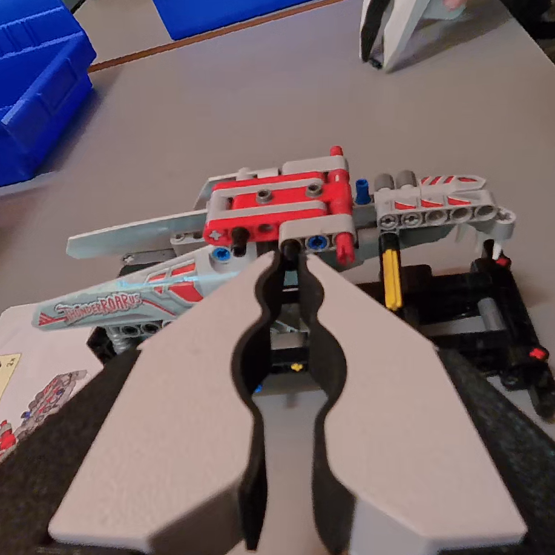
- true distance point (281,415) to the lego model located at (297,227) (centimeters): 9.5
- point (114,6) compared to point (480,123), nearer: point (480,123)
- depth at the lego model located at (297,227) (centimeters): 14.7
